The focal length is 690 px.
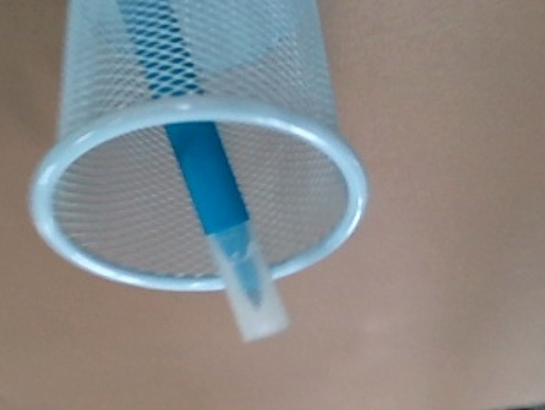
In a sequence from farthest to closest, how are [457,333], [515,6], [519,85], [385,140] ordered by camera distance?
[457,333]
[385,140]
[519,85]
[515,6]

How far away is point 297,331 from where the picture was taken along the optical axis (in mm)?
503

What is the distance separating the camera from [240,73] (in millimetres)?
161

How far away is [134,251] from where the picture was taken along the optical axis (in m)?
0.217

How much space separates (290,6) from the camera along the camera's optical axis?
7.23 inches

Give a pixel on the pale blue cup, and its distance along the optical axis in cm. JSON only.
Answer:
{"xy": [200, 13], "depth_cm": 17.1}

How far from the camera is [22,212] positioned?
0.342m

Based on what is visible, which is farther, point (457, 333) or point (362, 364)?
point (362, 364)

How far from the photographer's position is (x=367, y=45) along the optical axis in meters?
0.270

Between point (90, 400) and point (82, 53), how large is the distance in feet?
1.577

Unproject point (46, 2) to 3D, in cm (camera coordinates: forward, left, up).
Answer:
(23.8, 7.8, 7.0)

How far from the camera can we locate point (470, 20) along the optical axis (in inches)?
10.39

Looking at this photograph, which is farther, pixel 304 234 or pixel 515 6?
pixel 515 6

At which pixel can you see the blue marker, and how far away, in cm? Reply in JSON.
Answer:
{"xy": [189, 154], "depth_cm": 19.9}

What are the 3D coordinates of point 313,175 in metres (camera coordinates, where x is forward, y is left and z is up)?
(0.211, -0.012, 0.009)

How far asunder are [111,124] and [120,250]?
2.82 inches

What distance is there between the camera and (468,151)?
336mm

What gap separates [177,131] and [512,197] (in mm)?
237

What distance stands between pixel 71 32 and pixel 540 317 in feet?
1.478
